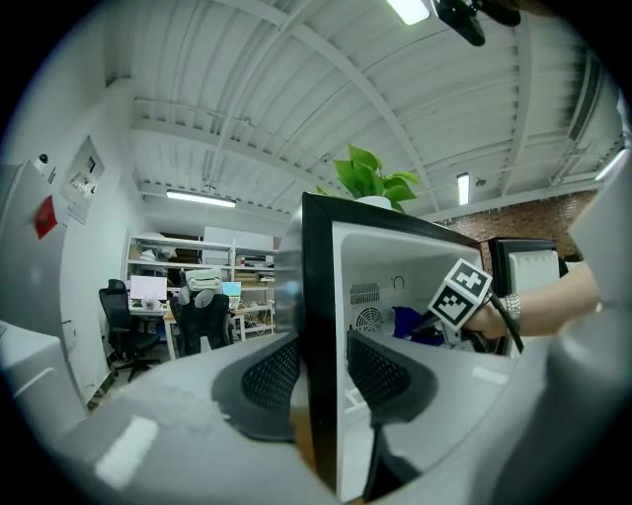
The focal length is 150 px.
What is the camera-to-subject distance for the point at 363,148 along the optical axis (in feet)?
5.93

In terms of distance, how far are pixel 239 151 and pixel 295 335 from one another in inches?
91.54

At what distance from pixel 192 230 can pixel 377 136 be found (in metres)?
4.72

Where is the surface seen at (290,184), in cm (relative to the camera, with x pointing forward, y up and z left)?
(266.2, 138.1, 59.3)

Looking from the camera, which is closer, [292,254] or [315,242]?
[315,242]

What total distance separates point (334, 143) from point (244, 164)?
141.7cm

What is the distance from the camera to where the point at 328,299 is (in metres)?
0.10

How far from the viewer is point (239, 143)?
5.110 feet

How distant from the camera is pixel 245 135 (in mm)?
1485

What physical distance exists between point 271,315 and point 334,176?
3102mm

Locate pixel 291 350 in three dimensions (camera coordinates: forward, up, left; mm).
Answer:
(88, -62, 20)

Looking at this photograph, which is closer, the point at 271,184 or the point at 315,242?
the point at 315,242

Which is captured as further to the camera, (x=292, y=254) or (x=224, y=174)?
(x=224, y=174)

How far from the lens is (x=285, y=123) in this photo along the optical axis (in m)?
1.40

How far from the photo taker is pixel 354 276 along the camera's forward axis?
13.86 inches

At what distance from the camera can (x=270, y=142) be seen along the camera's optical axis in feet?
5.44

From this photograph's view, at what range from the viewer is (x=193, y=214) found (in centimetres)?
292.4

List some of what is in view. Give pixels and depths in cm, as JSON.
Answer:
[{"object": "cloth", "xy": [407, 321], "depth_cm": 30.7}]
